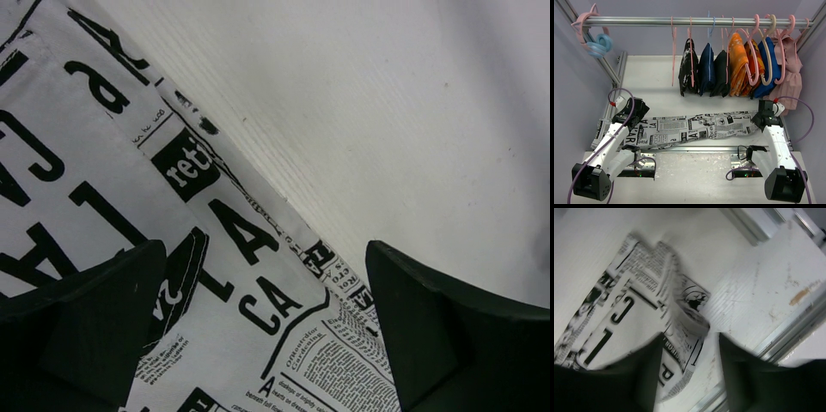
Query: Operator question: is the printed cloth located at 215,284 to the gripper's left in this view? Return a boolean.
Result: true
